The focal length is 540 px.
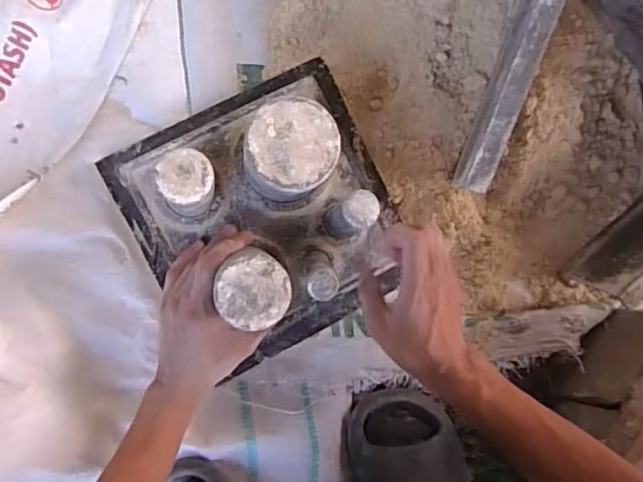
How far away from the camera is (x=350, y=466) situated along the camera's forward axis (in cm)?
52.8

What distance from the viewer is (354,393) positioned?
1.759 ft

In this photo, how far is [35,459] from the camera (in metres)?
0.436

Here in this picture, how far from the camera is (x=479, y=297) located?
557 mm

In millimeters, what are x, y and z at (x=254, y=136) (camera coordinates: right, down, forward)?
(-51, -80, 417)

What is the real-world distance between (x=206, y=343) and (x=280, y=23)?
1.026 feet

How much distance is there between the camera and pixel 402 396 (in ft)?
1.751

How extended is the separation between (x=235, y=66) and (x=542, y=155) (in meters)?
0.317

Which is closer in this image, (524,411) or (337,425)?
(524,411)

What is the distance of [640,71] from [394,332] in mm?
386

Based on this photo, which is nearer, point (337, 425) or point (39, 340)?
point (39, 340)

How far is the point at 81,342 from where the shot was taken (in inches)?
19.60

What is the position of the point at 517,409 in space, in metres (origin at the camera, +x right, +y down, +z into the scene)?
(0.146, 0.125, 0.403)

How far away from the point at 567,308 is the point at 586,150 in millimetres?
166

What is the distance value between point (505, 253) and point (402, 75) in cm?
20.7

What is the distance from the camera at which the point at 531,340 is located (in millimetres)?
542

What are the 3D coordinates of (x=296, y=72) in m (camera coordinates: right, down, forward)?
(-0.024, -0.165, 0.530)

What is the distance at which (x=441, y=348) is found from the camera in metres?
0.431

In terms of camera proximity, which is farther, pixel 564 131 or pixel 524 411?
pixel 564 131

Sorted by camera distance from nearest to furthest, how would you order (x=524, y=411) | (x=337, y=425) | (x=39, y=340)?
(x=524, y=411)
(x=39, y=340)
(x=337, y=425)

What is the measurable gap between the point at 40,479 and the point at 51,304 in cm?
14.6

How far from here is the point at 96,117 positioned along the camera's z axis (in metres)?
0.511

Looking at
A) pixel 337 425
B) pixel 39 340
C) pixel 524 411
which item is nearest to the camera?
pixel 524 411
